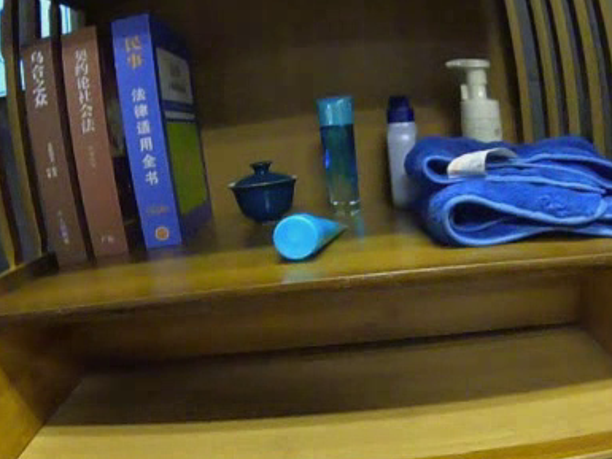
Distance of the cabinet at x=298, y=61 from the lens? Round it. Reply in plain English.
Answer:
The z-distance from the camera to the cabinet at x=298, y=61 is 62 centimetres.
What is the distance between the camera and the surface at x=45, y=272? Round it. Reply in plain English.
Answer:
The surface at x=45, y=272 is at a depth of 44 centimetres.
Please tell me the depth of the dark cap at x=401, y=110 as seen from the camera. Round it. Reply in plain English.
Answer:
From the viewpoint of this photo, the dark cap at x=401, y=110 is 54 centimetres away.
The light blue tube at x=307, y=235 is less than 20 centimetres from camera, true? (yes/no)
Answer:
no
What distance is the white pump bottle at x=477, y=100 from the camera at? Round it. Reply in plain English.
Answer:
Looking through the camera, the white pump bottle at x=477, y=100 is about 53 centimetres away.
The small dark blue lidded cup at x=263, y=192 or the folded blue towel at x=528, y=191: which one is farther away from the camera? Reply in plain English.
Answer:
Comparing the small dark blue lidded cup at x=263, y=192 with the folded blue towel at x=528, y=191, the object at greater depth is the small dark blue lidded cup.
